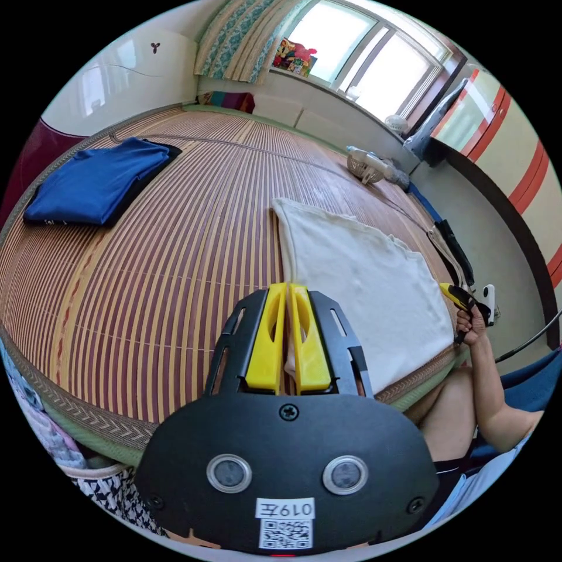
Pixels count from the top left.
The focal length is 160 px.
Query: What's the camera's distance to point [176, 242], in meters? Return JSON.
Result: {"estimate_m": 0.330}
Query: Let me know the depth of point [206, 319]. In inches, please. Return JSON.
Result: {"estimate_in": 11.3}
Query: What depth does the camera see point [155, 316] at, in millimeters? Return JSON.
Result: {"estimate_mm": 246}
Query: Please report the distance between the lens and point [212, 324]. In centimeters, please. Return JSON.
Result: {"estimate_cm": 28.7}
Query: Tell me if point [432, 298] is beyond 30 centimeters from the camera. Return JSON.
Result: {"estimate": true}
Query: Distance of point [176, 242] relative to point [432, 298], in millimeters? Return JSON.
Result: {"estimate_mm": 1090}
